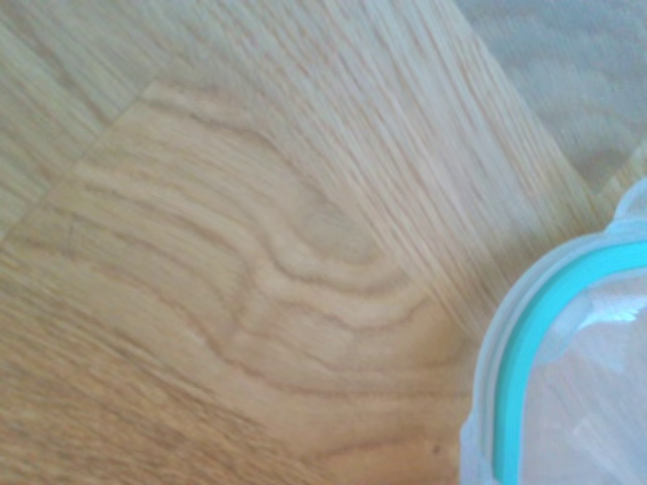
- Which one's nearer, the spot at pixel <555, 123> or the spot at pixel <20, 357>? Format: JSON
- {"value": "spot at pixel <20, 357>"}
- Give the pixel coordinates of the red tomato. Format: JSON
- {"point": null}
